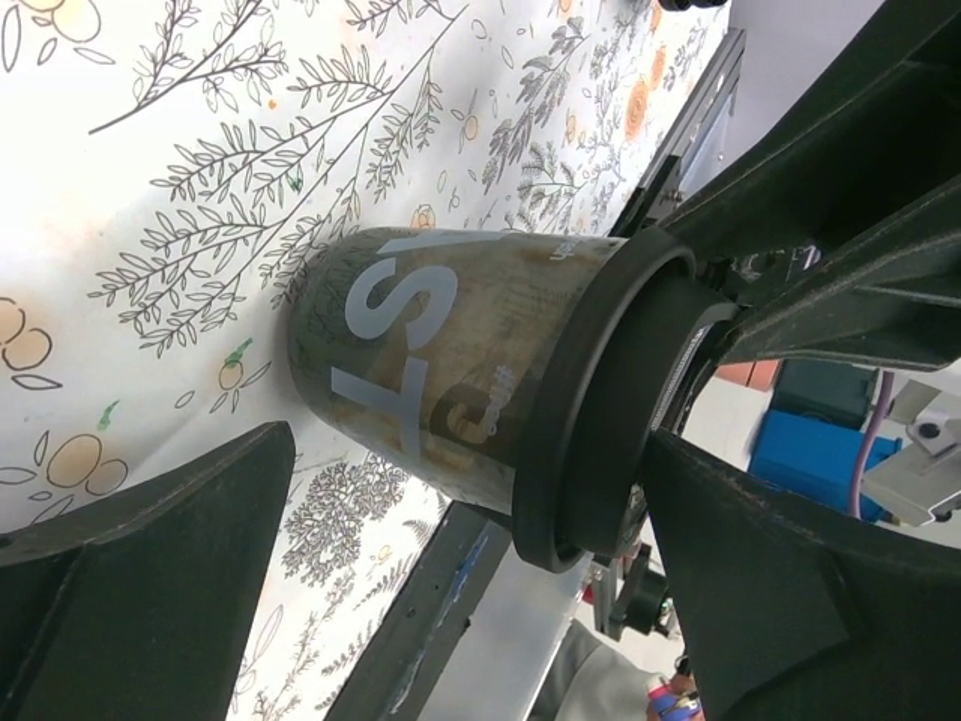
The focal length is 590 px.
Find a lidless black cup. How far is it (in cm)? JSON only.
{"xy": [425, 331], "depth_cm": 14.3}
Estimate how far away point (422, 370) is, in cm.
14.1
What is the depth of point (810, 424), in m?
2.48
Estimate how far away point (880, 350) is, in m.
0.17
